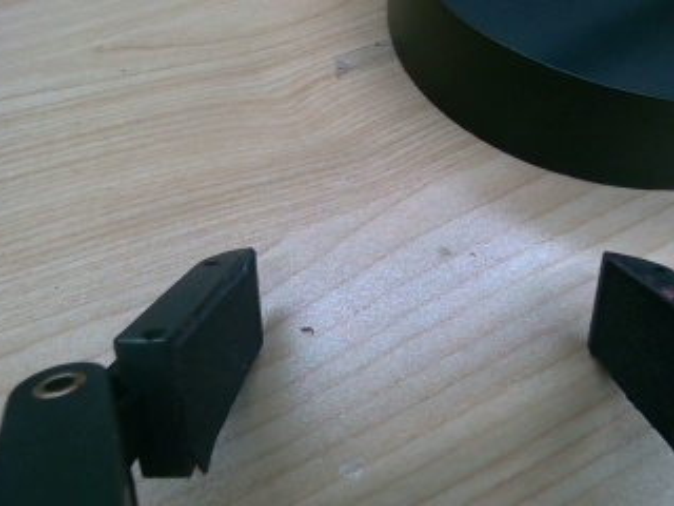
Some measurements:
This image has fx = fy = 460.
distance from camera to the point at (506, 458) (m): 0.094
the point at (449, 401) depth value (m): 0.101
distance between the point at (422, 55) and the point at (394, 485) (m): 0.116
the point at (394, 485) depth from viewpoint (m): 0.094
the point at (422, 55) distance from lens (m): 0.135
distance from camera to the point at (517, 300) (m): 0.110
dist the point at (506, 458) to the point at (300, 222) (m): 0.076
